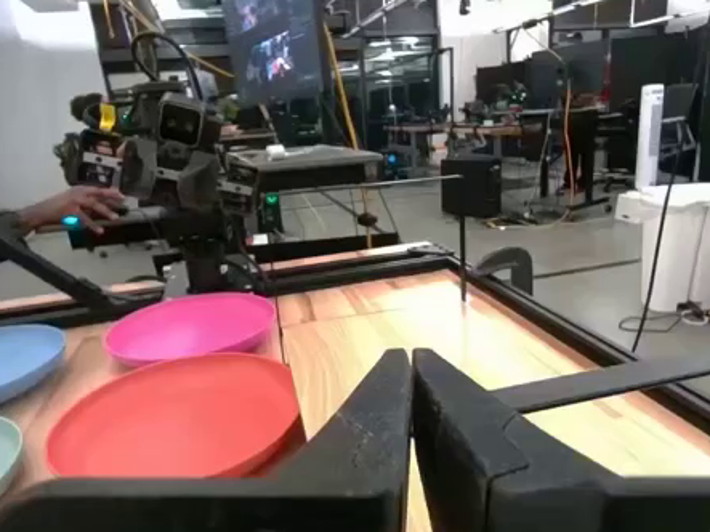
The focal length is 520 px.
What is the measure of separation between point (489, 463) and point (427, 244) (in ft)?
2.818

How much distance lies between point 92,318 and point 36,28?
4.694m

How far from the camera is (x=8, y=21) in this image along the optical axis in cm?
426.4

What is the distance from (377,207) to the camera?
1684mm

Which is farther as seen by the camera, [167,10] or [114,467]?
[167,10]

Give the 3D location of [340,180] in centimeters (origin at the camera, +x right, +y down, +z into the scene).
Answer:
(-3.4, -20.8, 127.1)

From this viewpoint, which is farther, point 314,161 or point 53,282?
point 314,161

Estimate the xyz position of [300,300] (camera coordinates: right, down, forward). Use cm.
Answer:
(-7.6, 4.9, 73.1)

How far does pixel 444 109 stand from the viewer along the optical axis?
16.741ft

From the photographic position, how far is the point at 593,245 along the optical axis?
3.618 m

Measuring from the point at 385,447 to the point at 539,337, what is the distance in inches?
20.99

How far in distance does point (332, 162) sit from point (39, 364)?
83.9 cm

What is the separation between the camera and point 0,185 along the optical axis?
455.5cm

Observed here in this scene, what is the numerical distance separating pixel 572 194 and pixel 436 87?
1680 millimetres

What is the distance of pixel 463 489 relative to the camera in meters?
0.068

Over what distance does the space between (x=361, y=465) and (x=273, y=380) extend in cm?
45.5

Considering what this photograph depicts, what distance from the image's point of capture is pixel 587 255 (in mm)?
3392

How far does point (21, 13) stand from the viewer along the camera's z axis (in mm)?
4263

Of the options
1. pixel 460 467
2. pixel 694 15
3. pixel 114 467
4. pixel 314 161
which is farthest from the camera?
pixel 694 15

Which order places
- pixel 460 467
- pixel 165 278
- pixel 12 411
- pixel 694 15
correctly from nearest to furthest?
pixel 460 467
pixel 12 411
pixel 165 278
pixel 694 15

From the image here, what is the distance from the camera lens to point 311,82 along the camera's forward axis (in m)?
1.164

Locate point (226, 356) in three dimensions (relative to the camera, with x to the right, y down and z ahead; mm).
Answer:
(-127, 90, 516)

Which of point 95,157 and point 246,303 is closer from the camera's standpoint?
point 95,157
